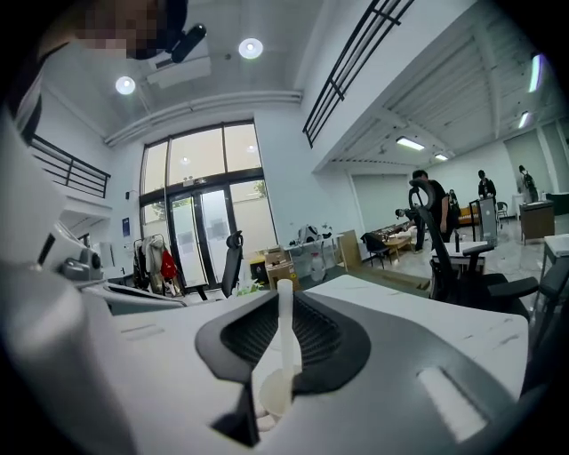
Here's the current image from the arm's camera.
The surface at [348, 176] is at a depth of 328 cm.
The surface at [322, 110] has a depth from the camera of 225 cm.
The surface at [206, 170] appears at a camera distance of 291 cm.
